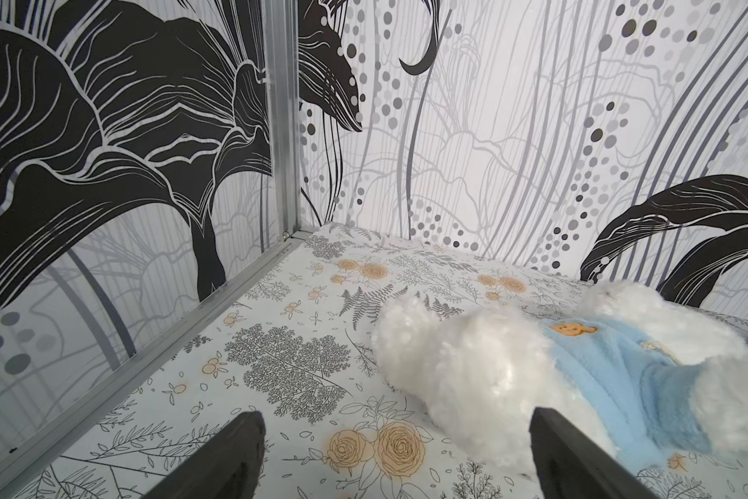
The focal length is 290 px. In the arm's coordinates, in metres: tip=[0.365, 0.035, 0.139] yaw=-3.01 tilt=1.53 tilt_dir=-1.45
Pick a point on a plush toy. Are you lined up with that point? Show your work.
Plush toy: pixel (488, 377)
Going straight down, the gripper lands: below the picture
Error right in the picture ≈ 0.045 m
Error up in the picture ≈ 0.029 m
Picture right, in the arm's axes = (cos(yaw), sin(yaw)) = (cos(-3.01), sin(-3.01)) = (-0.991, -0.131)
Picture up, in the arm's axes = (-sin(yaw), cos(yaw)) = (0.131, -0.991)
Move = error right × picture right + error up × picture up = 0.045 × (-0.991, -0.131) + 0.029 × (0.131, -0.991) = (-0.041, -0.035) m
Target = tip + move = (0.365, 0.035) + (-0.041, -0.035) = (0.324, 0.000) m
Length of the move = √((-0.041)² + (-0.035)²) = 0.054 m
Lined up (within 0.02 m)? 0.054 ≥ 0.02, so no
